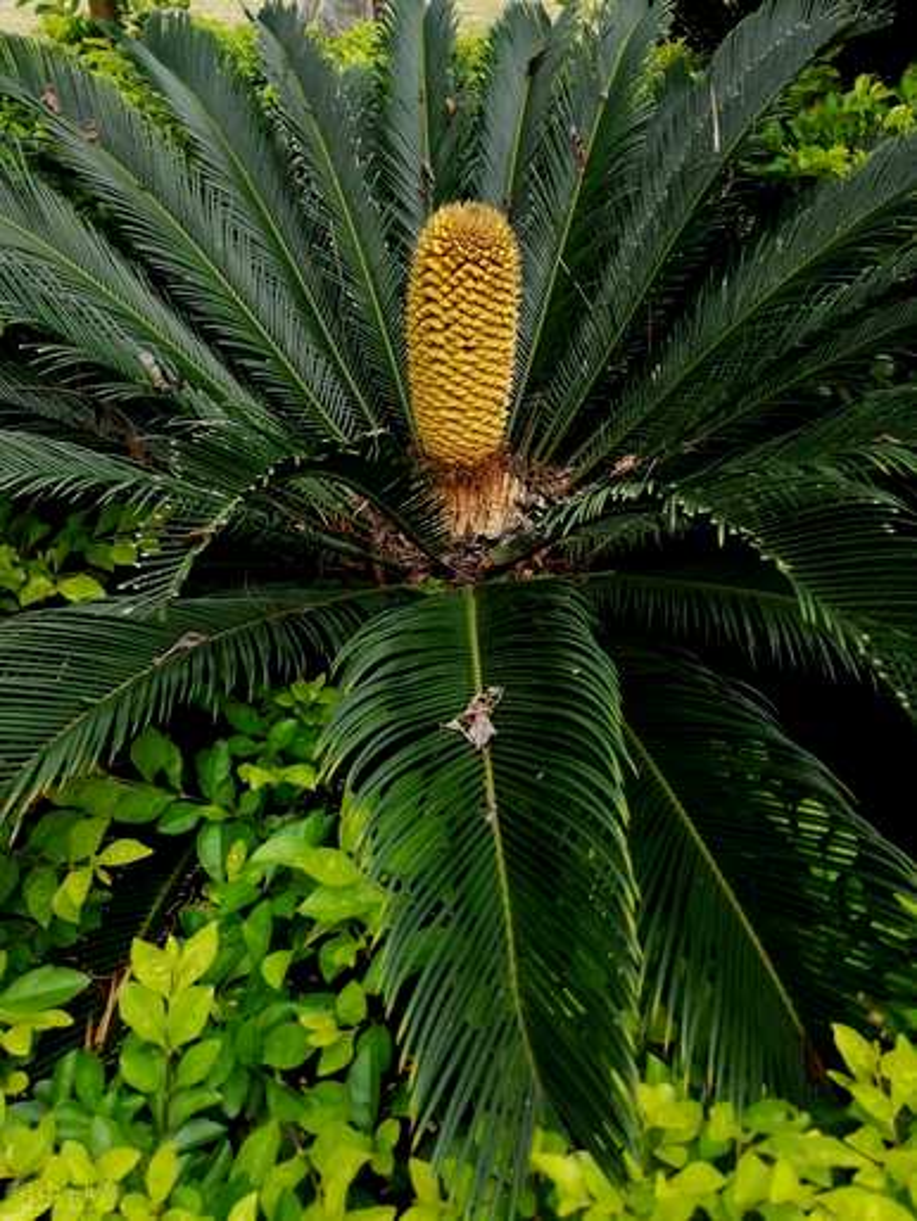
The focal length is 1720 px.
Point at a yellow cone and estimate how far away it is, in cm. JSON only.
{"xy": [464, 333], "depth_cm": 260.2}
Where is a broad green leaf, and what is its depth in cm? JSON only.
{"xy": [343, 903], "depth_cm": 169.9}
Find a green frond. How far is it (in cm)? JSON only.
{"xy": [500, 868], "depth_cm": 172.2}
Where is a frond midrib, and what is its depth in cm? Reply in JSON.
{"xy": [497, 842], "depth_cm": 174.5}
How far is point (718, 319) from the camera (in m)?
2.78
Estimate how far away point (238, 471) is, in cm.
190.6
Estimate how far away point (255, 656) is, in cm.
213.5
